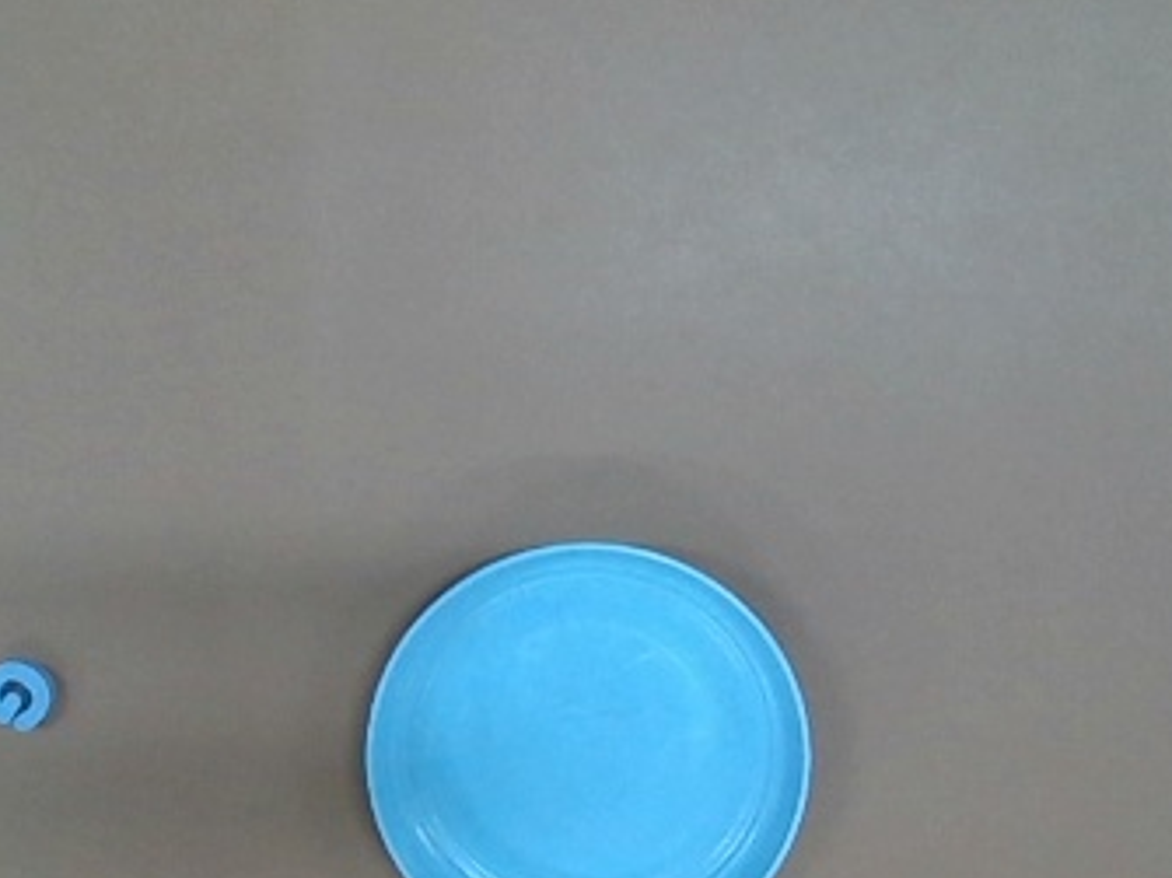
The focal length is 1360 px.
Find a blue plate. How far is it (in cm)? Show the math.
Position in the image: (589, 732)
Edges: (369, 755), (809, 755)
Apparent span = 809 − 369 = 440 px
Actual span ≈ 19.7 cm
Depth = focal length × actual span / apparent span = 1360 × 19.7 / 440 = 60.9 cm
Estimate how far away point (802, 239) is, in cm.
58.6
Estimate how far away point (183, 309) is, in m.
0.597
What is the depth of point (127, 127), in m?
0.584
